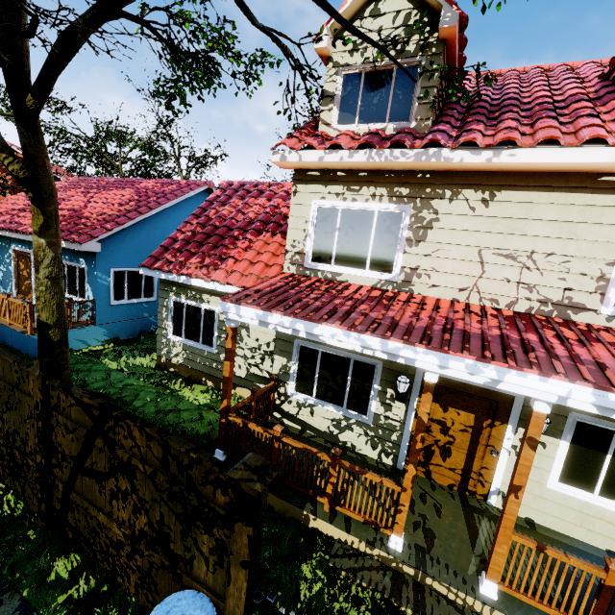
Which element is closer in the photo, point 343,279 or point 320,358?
point 343,279

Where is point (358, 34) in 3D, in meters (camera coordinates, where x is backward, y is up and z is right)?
(-4.89, 4.35, 0.82)

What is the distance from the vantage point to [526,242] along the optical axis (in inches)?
194

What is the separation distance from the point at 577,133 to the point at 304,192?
4418mm

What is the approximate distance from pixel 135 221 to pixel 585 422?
542 inches

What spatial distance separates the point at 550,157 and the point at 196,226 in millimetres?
9147

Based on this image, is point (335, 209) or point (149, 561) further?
point (335, 209)

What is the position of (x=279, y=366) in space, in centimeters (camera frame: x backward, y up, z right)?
(-720, -138, -66)

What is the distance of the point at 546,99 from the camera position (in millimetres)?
5359

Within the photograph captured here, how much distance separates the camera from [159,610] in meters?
2.96

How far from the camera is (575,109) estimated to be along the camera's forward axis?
192 inches

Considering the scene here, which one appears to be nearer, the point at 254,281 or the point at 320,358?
the point at 320,358

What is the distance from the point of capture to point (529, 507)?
17.4 feet

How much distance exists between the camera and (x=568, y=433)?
16.3 feet

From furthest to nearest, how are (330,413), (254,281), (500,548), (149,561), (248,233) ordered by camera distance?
(248,233) → (254,281) → (330,413) → (500,548) → (149,561)

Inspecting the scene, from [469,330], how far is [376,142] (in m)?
3.47

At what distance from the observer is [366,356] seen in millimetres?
6266

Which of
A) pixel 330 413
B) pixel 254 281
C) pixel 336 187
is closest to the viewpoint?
pixel 336 187

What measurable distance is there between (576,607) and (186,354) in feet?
31.5

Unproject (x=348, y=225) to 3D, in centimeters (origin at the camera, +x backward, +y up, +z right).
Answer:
(-618, 165, 82)

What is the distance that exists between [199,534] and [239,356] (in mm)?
5809

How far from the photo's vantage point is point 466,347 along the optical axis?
3.80 metres

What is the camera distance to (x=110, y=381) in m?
8.88
